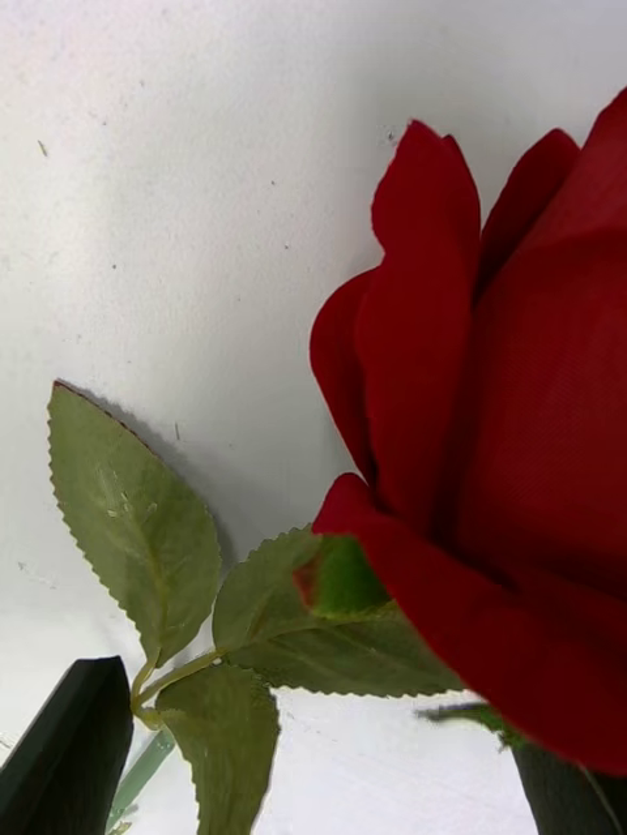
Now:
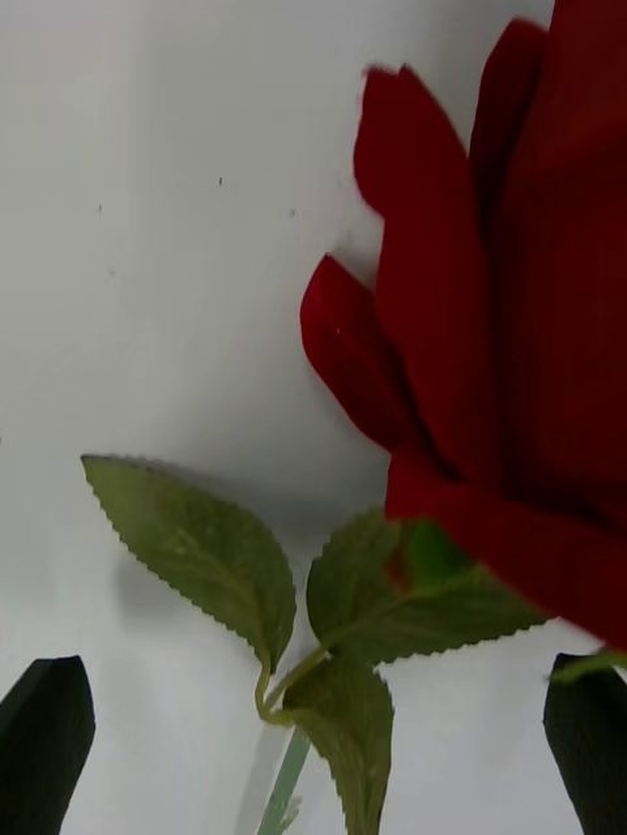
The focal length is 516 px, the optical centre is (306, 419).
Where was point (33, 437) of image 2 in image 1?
[211, 430]
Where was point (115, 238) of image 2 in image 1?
[288, 215]
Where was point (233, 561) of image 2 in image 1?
moved
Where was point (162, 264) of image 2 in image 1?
[335, 235]
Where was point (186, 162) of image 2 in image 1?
[355, 128]
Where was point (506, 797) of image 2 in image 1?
out of view
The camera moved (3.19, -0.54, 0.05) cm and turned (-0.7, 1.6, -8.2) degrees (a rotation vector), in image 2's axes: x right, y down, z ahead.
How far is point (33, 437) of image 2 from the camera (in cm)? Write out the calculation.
Same point in image 1: (211, 430)
Lens distortion: small
With the camera's turn undone = (211, 430) rotated by (0.7, -1.6, 8.2) degrees = (196, 409)
Disparity in x = 196 - 33 = 163 px
Pixels from centre = 196 - 306 = -110 px
Depth = (focal length × move right - pixels from centre × move ahead) / disparity = (516 × 3.19 - (-110) × 0.05) / 163 = (1646.04 - (-5.5)) / 163 = 1651.54 / 163 = 10.1 cm
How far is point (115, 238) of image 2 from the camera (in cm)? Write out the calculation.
Same point in image 1: (288, 215)
Lens distortion: small
With the camera's turn undone = (288, 215) rotated by (0.7, -1.6, 8.2) degrees = (303, 206)
Disparity in x = 303 - 115 = 188 px
Pixels from centre = 303 - 306 = -3 px
Depth = (focal length × move right - pixels from centre × move ahead) / disparity = (516 × 3.19 - (-3) × 0.05) / 188 = (1646.04 - (-0.15)) / 188 = 1646.19 / 188 = 8.8 cm
